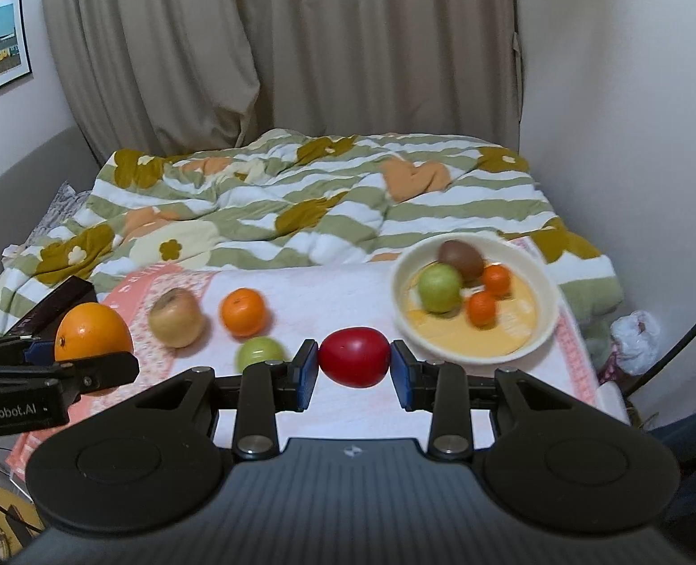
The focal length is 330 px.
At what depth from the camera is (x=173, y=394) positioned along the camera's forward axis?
0.267 ft

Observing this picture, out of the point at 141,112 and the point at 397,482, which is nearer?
the point at 397,482

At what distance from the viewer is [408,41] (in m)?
1.08

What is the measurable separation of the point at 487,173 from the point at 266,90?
3.179ft

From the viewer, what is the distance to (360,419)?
29.4 cm

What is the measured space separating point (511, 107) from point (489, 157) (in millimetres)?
379

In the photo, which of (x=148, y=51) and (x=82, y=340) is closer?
(x=82, y=340)

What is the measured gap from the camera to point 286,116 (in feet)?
4.41

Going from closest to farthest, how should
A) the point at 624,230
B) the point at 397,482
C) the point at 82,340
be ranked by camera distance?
the point at 397,482
the point at 82,340
the point at 624,230

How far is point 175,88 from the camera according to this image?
1.12m

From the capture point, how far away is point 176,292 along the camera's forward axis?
1.174 feet

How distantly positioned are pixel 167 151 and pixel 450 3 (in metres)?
1.43

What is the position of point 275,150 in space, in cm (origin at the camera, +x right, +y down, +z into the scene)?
(-27.1, -48.6, 115.5)

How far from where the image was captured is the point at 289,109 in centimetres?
131.9

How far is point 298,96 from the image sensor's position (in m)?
1.28

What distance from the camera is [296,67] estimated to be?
46.27 inches

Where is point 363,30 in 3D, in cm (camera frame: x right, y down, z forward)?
(5.8, -101.2, 106.7)

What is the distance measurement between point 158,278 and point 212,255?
34.2 centimetres

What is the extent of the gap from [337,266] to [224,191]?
71.3 cm

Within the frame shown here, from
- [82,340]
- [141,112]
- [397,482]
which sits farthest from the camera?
[141,112]

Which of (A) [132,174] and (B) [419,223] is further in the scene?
(A) [132,174]

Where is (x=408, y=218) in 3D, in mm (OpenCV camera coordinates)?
(158, -169, 858)

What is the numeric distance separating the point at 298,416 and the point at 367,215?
0.60 m
